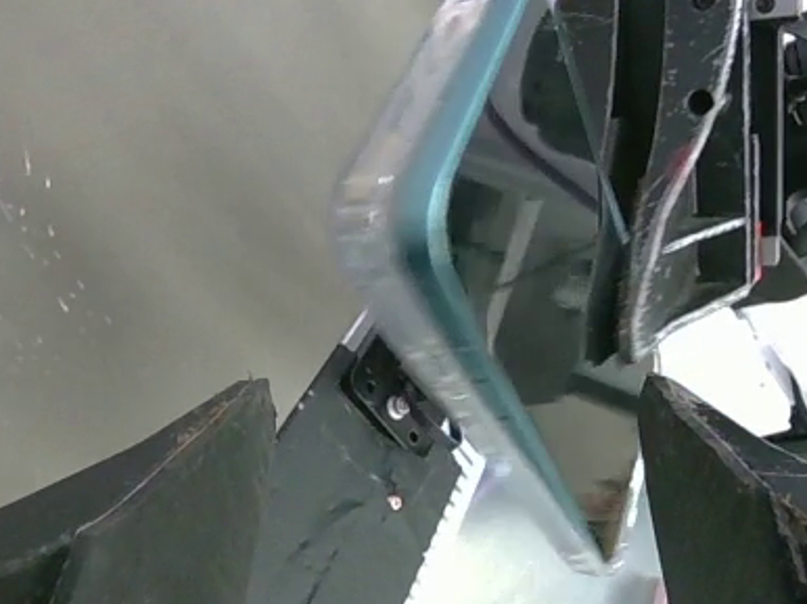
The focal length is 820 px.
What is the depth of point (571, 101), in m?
0.177
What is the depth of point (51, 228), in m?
0.349
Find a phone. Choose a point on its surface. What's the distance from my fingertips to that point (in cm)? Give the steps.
Where the fingertips would meet: pixel (452, 399), depth ~ 14.9 cm
Phone: pixel (475, 199), depth ~ 14.1 cm
Forward = object depth - fingertip depth = 14.1 - 14.9 = -0.8 cm
Right of the fingertips ~ 0.4 cm
Down from the fingertips ~ -3.5 cm
Distance = sqrt(forward**2 + right**2 + down**2) = sqrt((-0.8)**2 + 0.4**2 + (-3.5)**2) = 3.6 cm
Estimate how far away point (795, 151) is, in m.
0.336
